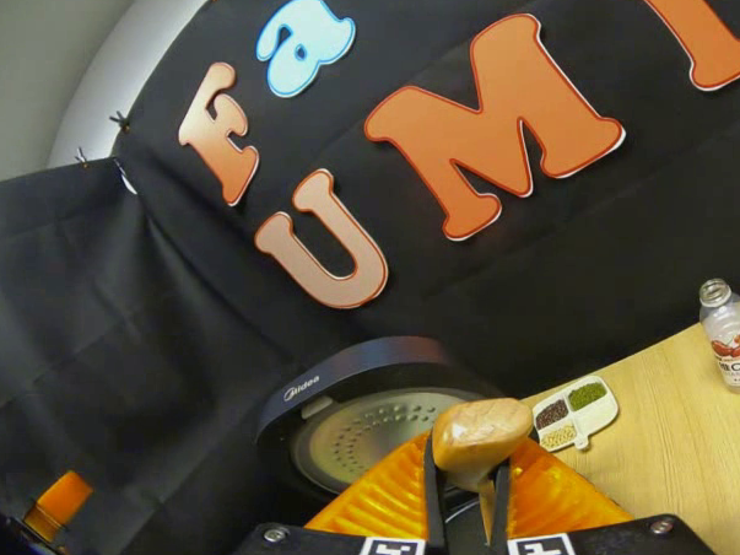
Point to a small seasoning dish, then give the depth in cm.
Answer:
(574,410), 58.6 cm

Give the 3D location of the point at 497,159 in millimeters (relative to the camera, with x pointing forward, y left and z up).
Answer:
(593, -205, 222)

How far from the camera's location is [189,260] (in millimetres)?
1075

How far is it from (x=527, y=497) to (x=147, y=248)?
1.163 meters

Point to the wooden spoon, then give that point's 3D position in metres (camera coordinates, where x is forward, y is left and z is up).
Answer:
[480,435], at (0.105, -0.030, -0.054)

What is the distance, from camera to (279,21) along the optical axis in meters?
0.662

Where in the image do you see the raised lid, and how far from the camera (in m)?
(360, 404), 0.296 m

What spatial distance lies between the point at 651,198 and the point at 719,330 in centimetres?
29.0

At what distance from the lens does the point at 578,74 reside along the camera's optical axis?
1.523 feet

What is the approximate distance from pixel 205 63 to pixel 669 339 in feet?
4.095

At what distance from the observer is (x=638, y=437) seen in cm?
42.9

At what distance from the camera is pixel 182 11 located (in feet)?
2.543

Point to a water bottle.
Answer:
[733,335]

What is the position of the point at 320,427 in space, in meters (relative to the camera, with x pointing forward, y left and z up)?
(0.302, 0.046, -0.139)

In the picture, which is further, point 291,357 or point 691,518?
point 291,357

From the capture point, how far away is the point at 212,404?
32.97 inches

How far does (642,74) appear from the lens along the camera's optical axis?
0.413 metres

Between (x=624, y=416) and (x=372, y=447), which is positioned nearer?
(x=372, y=447)

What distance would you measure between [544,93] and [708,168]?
30.9 cm

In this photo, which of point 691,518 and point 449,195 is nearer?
point 691,518

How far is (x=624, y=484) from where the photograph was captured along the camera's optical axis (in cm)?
37.3
